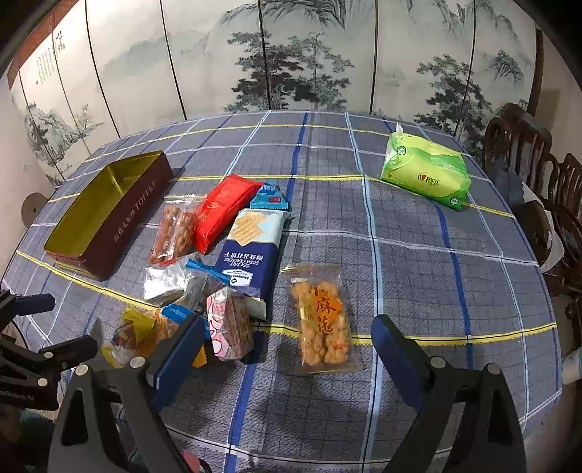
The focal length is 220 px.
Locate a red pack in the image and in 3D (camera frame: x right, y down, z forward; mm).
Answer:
(222, 211), at (-73, -46, 244)

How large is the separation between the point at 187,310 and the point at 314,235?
14.7 centimetres

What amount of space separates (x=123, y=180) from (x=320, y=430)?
1.732 ft

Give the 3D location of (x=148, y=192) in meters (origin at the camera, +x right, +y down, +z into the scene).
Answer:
(-0.213, -0.092, 0.289)

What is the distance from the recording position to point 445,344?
0.507 feet

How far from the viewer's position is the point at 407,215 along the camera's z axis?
0.832 ft

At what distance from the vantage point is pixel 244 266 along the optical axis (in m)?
0.20

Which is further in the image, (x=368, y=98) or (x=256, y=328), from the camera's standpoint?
(x=368, y=98)

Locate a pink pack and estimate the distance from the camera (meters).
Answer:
(229, 322), 0.148 meters

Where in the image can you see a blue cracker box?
(251,251)

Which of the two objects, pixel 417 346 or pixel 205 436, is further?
pixel 205 436

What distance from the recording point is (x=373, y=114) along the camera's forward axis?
90.1 cm

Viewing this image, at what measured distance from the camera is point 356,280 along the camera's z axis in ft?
0.67

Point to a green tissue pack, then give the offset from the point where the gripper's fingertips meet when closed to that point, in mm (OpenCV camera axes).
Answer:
(426, 175), offset (187, -140, 118)

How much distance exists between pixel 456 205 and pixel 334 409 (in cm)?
30.3

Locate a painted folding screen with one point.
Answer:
(291, 55)

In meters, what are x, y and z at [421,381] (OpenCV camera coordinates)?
(0.046, 0.044, 0.057)

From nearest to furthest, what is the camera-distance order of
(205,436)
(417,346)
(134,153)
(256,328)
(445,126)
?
(417,346) → (205,436) → (256,328) → (134,153) → (445,126)

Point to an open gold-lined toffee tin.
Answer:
(106, 215)

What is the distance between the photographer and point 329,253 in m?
0.22

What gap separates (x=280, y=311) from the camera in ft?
0.62

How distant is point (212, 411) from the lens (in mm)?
132

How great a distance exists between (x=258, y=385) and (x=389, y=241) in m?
0.19
